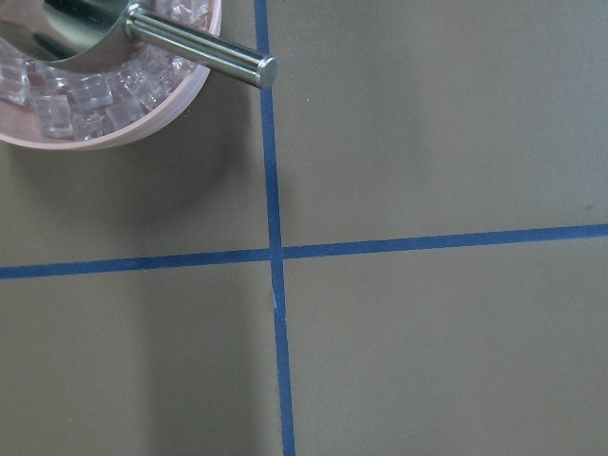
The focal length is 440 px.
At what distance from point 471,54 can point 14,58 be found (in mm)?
353

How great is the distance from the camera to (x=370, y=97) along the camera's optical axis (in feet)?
1.19

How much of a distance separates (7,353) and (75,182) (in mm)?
153

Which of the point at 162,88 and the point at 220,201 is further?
the point at 220,201

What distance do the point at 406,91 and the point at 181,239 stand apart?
0.22 meters

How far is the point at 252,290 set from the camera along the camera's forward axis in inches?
14.20

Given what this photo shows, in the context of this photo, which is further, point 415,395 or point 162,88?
point 415,395

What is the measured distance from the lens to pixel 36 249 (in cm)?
36.5

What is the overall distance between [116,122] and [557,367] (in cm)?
38.9

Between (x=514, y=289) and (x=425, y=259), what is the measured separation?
0.250ft

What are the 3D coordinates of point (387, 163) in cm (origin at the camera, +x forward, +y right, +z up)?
(36.2, 6.7, 5.2)

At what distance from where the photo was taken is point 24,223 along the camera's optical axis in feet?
1.20

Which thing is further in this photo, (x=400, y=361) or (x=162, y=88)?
(x=400, y=361)

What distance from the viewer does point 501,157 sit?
0.36m

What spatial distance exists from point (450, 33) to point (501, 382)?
28.9 cm

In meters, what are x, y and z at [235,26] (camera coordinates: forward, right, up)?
(0.367, -0.058, 0.167)

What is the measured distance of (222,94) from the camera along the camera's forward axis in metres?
0.36

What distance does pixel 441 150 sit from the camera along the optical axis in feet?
1.19

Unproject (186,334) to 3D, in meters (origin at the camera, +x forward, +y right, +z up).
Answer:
(0.360, -0.097, -0.089)

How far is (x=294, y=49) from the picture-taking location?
0.36 meters

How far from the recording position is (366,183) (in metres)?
0.36
